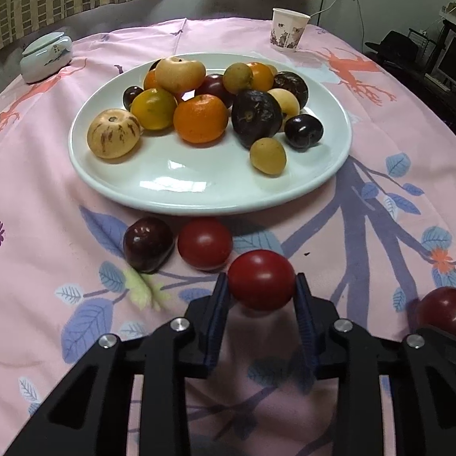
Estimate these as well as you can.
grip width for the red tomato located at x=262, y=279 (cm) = 3.1
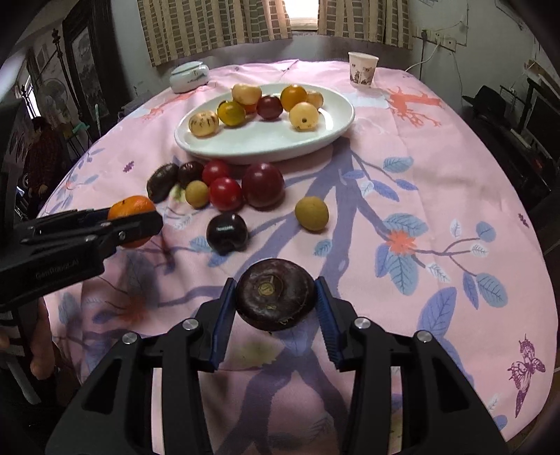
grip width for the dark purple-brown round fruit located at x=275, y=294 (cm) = 4.2
